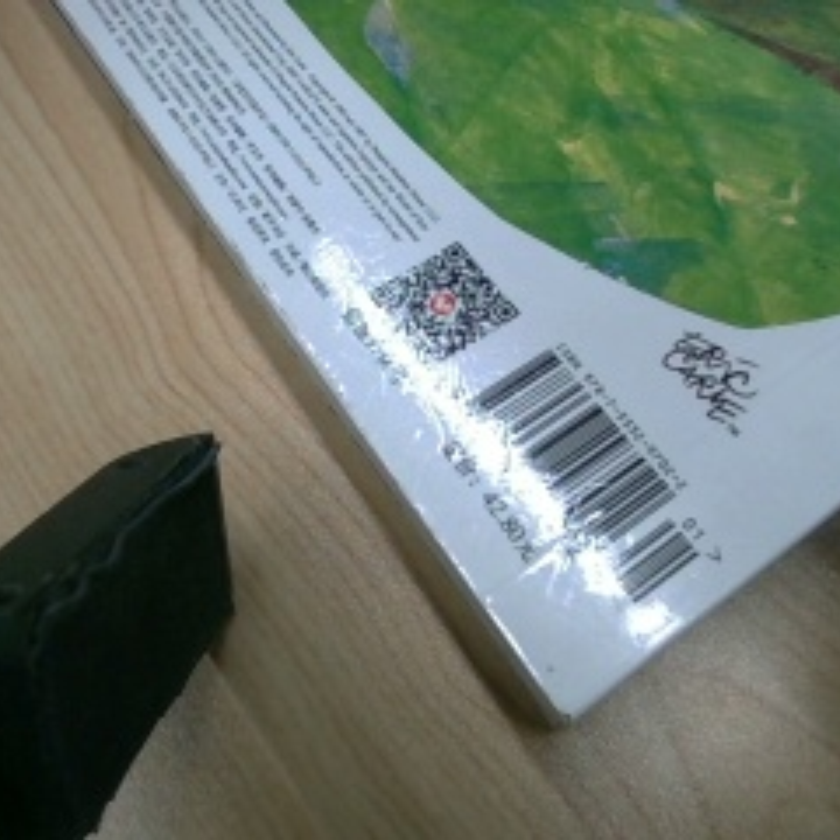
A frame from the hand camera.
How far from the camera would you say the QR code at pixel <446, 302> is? The camera is 9.2 centimeters from the QR code at pixel <446, 302>.
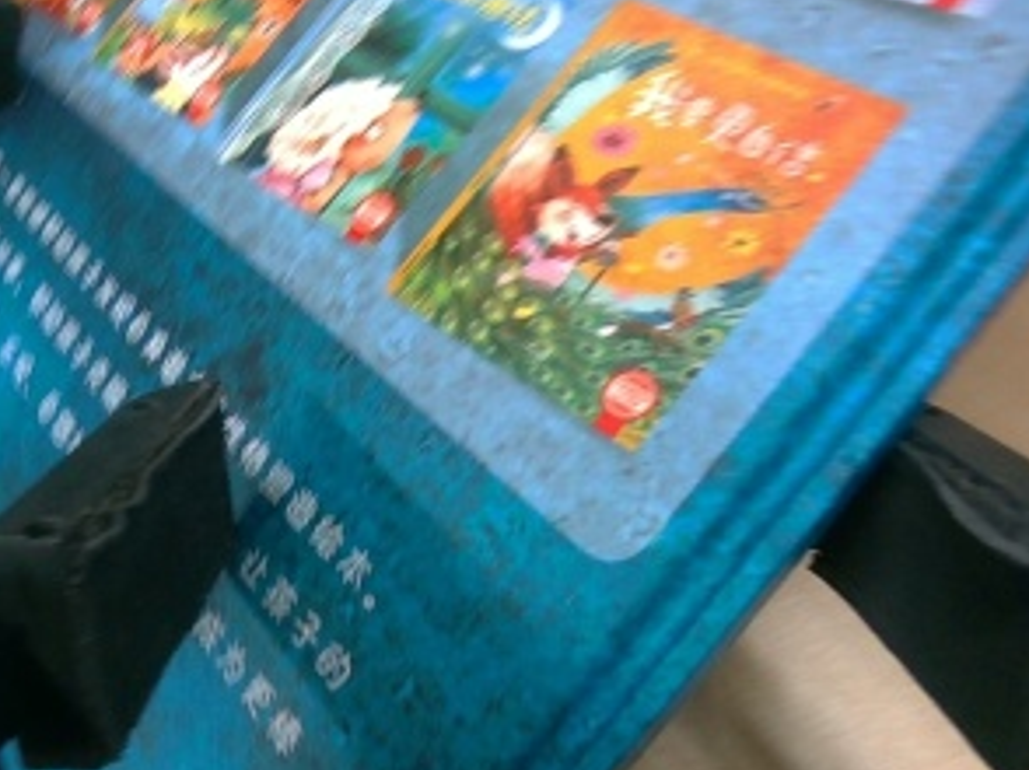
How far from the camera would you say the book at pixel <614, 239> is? The camera is 8.5 centimeters from the book at pixel <614, 239>.
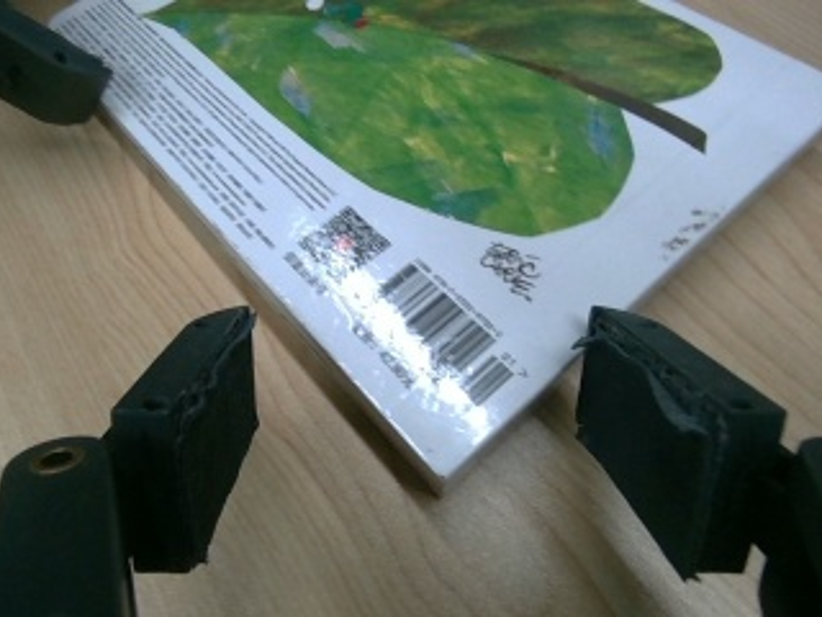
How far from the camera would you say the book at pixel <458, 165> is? The camera is 11.3 centimeters from the book at pixel <458, 165>.
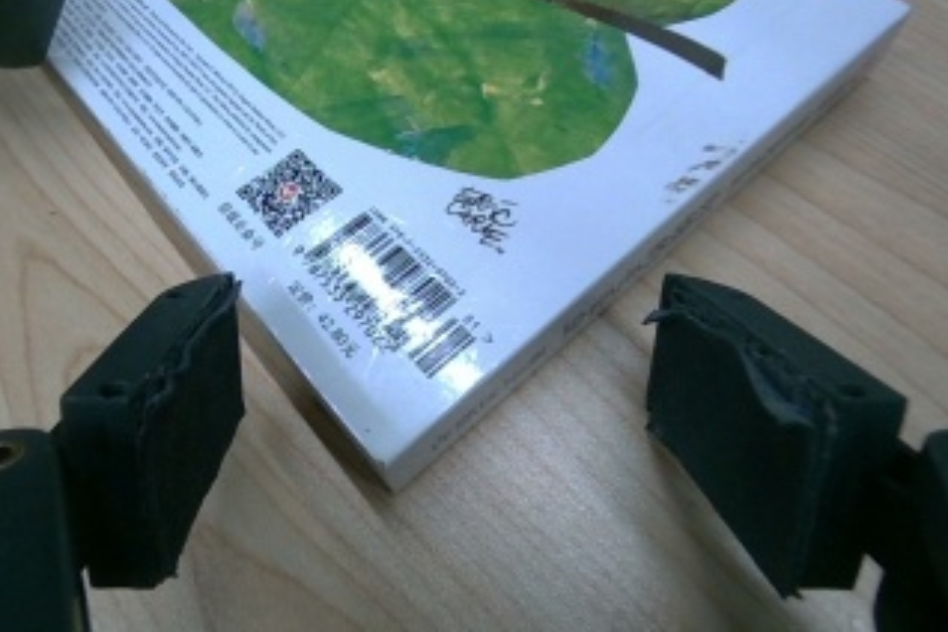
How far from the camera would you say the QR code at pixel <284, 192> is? The camera is 11.9 centimeters from the QR code at pixel <284, 192>.
